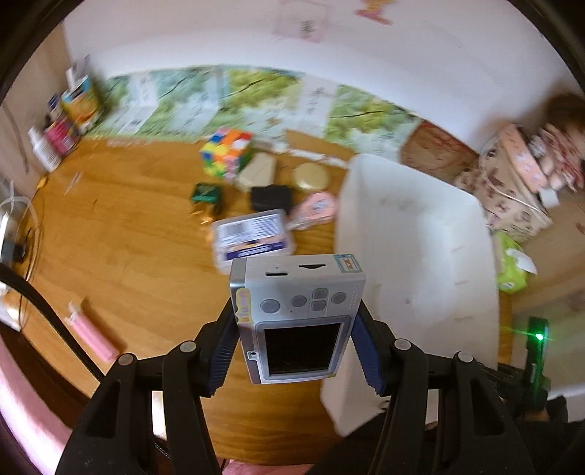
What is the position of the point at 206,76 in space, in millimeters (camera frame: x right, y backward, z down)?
(-160, -308, -309)

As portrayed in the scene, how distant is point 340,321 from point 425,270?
28.4 cm

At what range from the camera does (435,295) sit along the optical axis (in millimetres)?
300

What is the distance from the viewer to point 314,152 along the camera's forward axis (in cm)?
36.3

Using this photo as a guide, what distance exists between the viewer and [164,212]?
0.283m

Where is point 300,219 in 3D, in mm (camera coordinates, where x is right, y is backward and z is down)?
(10, -294, -33)

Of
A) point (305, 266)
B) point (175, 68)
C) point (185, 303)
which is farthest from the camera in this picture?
point (175, 68)

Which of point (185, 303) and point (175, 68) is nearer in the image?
point (185, 303)

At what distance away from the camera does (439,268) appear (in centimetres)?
31.8

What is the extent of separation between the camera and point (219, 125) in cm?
35.8

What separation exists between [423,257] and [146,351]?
1.392 feet

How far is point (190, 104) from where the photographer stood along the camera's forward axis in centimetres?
36.7

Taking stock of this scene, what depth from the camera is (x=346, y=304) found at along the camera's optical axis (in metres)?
0.096

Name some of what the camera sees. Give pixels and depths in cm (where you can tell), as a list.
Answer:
- pink hair roller (94, 337)
- tabletop (120, 234): 26.0 cm
- white bin (413, 262): 31.4 cm

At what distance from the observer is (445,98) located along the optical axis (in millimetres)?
256

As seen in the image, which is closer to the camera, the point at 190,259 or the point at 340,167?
the point at 190,259

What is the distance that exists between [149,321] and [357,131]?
1.530 feet

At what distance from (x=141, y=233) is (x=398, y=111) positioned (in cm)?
46.0
